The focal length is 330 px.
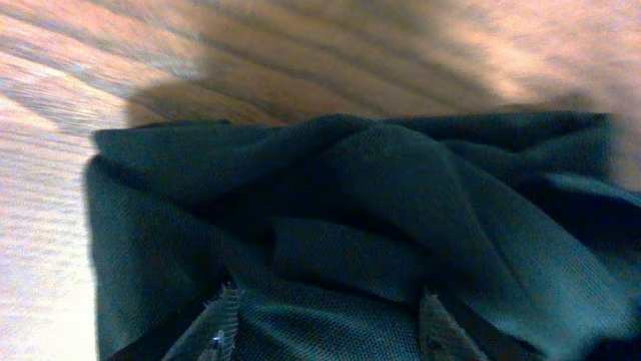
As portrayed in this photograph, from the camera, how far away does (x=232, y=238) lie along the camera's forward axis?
97mm

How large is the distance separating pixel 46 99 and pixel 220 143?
6.2 centimetres

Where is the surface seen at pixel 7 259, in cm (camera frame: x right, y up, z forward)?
(-11.9, -3.0, 12.2)

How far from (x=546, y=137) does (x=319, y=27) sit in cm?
10.9

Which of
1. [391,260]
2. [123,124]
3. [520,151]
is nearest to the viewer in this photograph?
[391,260]

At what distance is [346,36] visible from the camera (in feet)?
0.397

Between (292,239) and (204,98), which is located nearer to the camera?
(292,239)

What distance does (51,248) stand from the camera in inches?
4.85

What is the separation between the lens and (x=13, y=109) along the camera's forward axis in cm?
11.0

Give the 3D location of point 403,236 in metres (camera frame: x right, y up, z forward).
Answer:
(0.025, -0.018, 0.103)

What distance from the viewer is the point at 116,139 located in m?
0.109

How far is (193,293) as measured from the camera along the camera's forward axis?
0.293 feet

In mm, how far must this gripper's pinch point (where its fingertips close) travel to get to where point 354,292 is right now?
10

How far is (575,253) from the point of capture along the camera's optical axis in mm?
106

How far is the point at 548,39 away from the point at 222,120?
0.450 feet

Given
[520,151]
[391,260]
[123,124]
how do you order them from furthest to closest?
[520,151] → [123,124] → [391,260]

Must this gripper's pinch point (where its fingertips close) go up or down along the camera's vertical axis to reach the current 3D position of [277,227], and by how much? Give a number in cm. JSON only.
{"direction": "up", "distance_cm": 1.9}

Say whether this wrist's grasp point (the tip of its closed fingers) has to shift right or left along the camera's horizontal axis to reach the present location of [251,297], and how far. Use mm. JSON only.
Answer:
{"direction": "left", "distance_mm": 18}

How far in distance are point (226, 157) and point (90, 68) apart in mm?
57

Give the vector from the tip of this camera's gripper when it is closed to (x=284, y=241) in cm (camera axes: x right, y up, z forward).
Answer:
(-1.1, 1.6, 0.2)

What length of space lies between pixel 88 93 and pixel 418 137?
115 mm

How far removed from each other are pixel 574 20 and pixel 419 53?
2.74 inches

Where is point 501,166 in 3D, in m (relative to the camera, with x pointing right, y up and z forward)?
(0.072, 0.006, 0.132)

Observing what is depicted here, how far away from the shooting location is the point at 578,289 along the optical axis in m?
0.105

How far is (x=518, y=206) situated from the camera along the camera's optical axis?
0.358ft

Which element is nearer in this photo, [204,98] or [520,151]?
[204,98]
